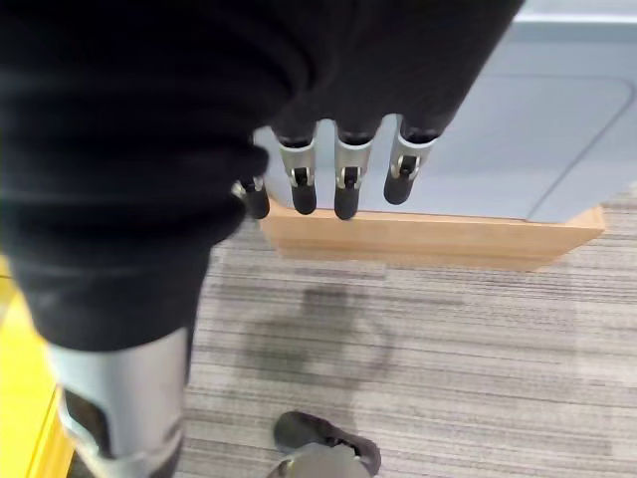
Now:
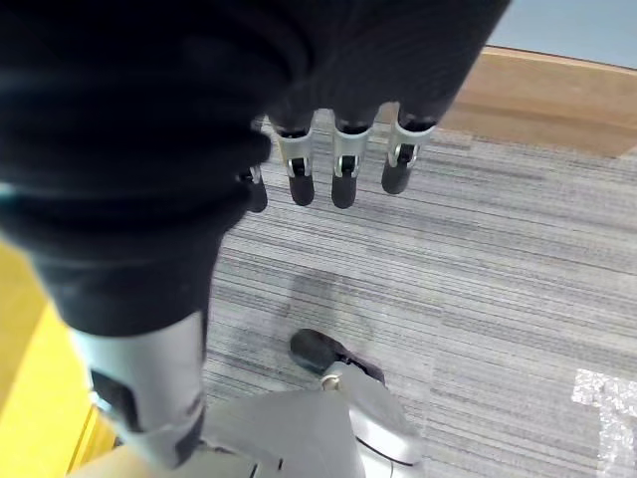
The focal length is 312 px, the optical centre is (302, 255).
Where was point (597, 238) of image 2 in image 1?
[529, 365]
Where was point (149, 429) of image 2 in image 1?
on the gripper
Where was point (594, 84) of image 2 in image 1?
[480, 231]
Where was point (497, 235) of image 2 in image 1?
[427, 374]
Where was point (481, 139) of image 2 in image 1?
[395, 267]
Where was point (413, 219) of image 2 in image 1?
[341, 365]
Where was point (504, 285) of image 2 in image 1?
[443, 437]
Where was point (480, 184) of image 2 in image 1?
[401, 316]
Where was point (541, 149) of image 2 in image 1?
[455, 270]
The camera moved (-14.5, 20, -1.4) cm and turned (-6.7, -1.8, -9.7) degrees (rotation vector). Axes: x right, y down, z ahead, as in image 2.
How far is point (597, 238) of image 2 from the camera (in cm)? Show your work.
In image 1: (529, 365)
Lens distortion: small
With the camera's turn undone = (529, 365) rotated by (6.7, 1.8, 9.7) degrees = (516, 364)
Disparity in y = 364 − 238 = 126 px
Pixels from centre = 364 − 255 = 109 px
Depth = (focal length × move down − pixels from centre × move ahead) ÷ disparity = (312 × 20 − 109 × (-1.4)) ÷ 126 = (6240 − (-152.6)) ÷ 126 = 6392.6 ÷ 126 = 50.7 cm
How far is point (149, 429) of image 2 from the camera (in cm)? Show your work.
In image 1: it moves with the camera, so can't triangulate
Depth by eye ≈ 7.4 cm
